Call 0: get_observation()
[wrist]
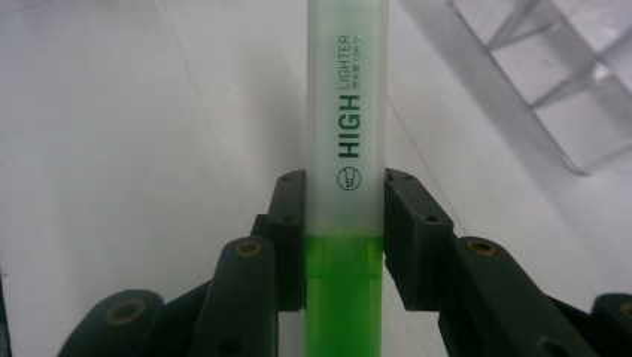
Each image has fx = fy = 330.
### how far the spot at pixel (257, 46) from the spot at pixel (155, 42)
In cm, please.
Just about 6 cm.

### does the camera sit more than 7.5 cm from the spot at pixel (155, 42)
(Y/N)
Y

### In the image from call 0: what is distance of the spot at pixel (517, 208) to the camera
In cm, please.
It's roughly 15 cm from the lens.

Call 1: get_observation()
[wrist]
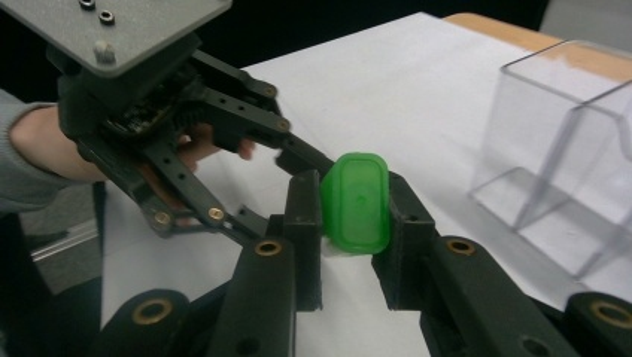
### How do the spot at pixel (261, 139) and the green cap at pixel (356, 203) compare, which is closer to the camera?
The green cap at pixel (356, 203), I think.

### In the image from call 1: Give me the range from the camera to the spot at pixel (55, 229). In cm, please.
I'd say 135 cm.

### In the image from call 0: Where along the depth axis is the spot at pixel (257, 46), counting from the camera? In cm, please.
That's 18 cm.

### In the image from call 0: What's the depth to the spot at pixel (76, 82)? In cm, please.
Looks like 17 cm.

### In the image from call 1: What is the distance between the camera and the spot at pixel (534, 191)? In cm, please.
It's about 19 cm away.

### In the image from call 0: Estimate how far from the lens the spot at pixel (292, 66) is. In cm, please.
Roughly 18 cm.

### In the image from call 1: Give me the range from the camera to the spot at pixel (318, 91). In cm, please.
Estimated at 39 cm.

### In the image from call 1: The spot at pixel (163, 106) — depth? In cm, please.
Roughly 16 cm.

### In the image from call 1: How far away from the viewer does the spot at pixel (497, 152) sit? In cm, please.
It's roughly 20 cm from the lens.

